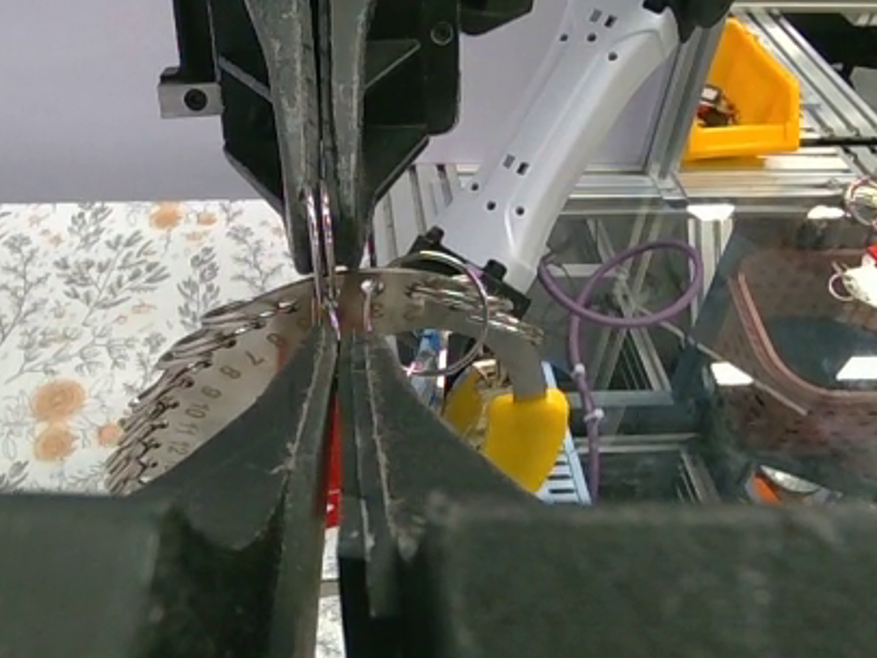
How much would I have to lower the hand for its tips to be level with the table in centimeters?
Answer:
I'd estimate 39.0cm.
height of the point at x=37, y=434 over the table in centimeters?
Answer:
It's 0.0cm up.
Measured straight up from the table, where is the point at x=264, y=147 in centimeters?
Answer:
Its height is 38.8cm.
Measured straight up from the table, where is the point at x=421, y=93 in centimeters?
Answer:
It's 39.2cm up.
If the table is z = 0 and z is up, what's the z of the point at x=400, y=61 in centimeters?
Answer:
It's 40.3cm up.
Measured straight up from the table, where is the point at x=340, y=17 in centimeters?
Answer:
Its height is 42.9cm.
